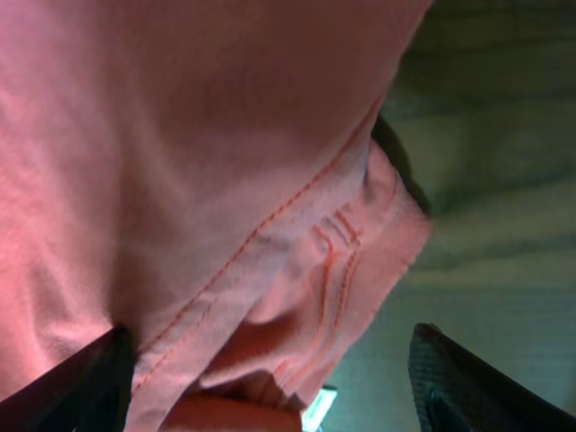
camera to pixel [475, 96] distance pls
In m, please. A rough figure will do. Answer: 0.10 metres.
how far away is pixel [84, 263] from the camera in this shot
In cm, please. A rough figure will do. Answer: 11 centimetres.
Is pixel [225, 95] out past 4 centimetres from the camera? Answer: Yes.
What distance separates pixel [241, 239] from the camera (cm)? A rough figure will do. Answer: 11 centimetres.
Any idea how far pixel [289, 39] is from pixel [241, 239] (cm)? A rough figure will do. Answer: 5 centimetres.
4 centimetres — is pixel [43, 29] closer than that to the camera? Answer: No.
